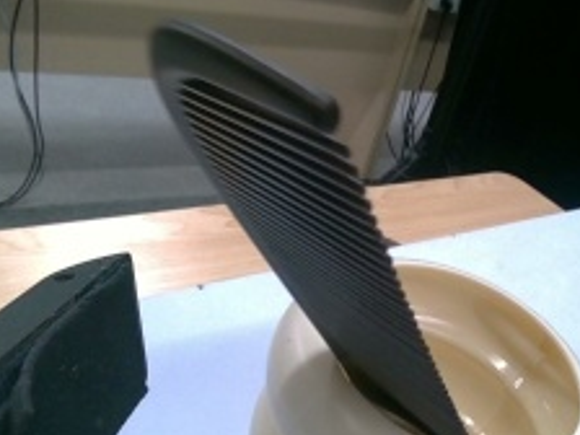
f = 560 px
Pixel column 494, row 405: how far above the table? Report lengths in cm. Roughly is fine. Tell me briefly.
Its height is 7cm.
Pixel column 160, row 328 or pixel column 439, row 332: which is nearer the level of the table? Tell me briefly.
Pixel column 160, row 328 is lower.
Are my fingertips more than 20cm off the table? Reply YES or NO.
NO
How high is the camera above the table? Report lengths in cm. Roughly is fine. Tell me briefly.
The camera is at 20cm.
